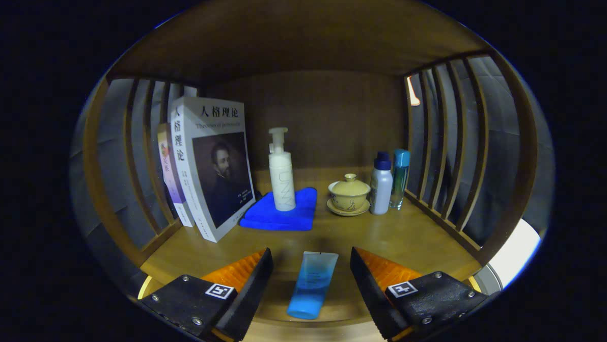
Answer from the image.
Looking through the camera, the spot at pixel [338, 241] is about 9 inches away.
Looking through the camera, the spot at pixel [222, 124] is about 10 inches away.
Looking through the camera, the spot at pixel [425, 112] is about 10 inches away.
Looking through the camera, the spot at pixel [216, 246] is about 9 inches away.
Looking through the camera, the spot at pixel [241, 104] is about 12 inches away.
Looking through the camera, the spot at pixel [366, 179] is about 16 inches away.
